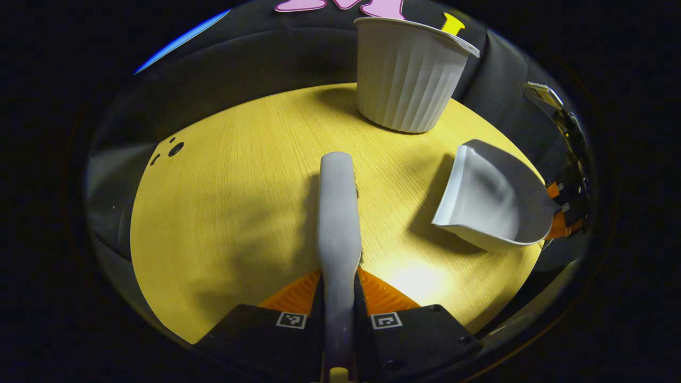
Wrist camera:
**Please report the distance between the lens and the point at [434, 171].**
Around 20.2 centimeters.

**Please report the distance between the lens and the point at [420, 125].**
Around 22.3 centimeters.

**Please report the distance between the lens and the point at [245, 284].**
Around 12.4 centimeters.

